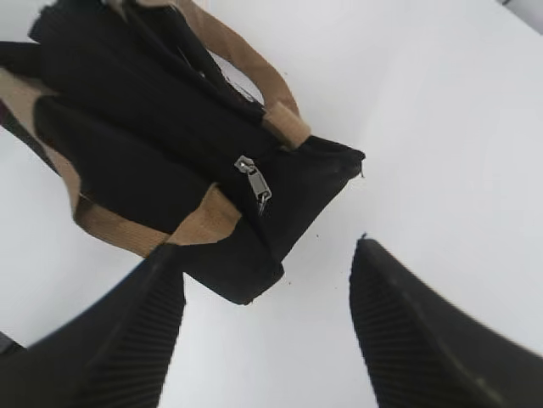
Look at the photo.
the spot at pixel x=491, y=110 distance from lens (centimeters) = 43.7
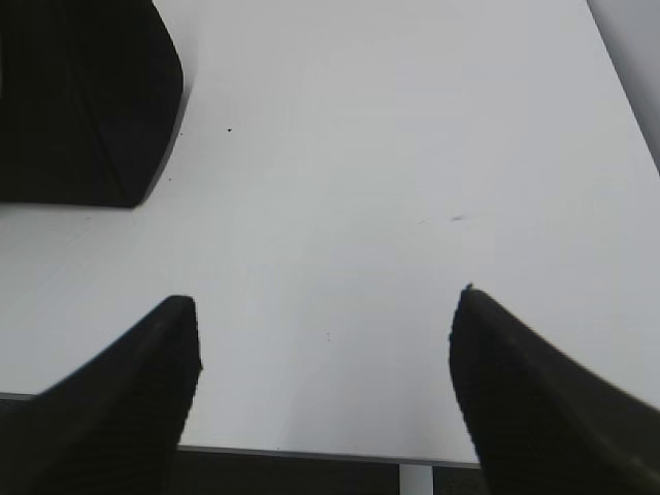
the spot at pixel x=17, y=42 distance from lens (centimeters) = 30.3
